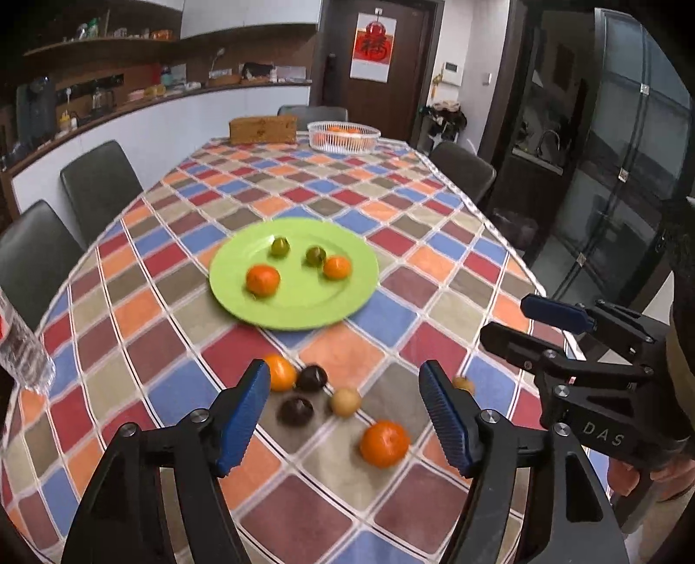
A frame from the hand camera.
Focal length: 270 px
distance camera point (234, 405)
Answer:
8.2 centimetres
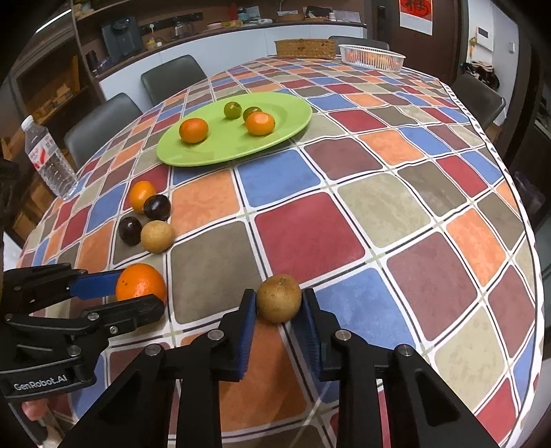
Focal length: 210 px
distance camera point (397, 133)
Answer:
23.1 centimetres
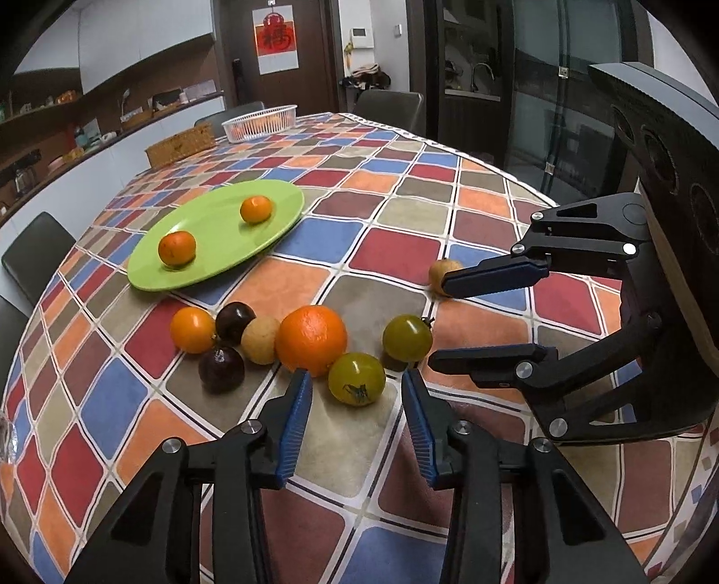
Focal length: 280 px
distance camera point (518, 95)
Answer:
87.3 centimetres
